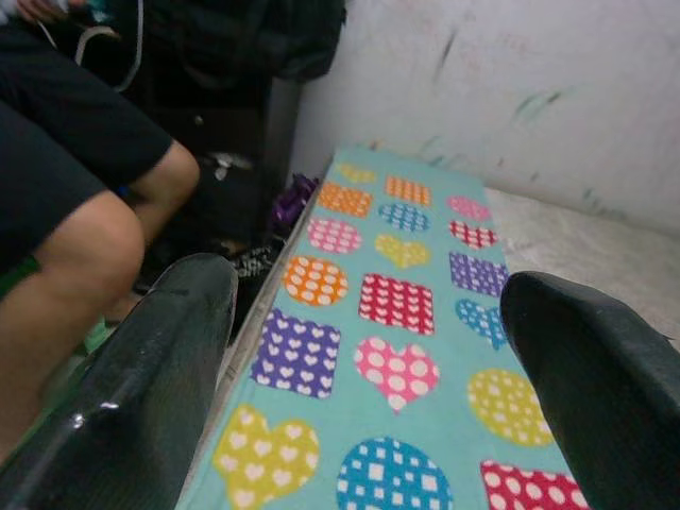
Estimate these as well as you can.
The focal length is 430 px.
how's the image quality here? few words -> Dim, grainy and a bit soft.
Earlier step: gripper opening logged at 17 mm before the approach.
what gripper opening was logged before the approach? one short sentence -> The gripper opening was logged at 17 mm.
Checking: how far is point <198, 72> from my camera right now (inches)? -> 37.7 in.
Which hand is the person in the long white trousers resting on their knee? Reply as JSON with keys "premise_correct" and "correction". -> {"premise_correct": false, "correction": "The person is wearing dark shorts that leave the knees bare, not long white trousers."}
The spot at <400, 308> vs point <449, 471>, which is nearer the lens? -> Point <449, 471>.
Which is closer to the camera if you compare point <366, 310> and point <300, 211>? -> Point <366, 310>.
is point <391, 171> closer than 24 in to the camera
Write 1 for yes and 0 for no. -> 0
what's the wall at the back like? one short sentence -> It's a pale wall with scuffs and greenish marks on it.
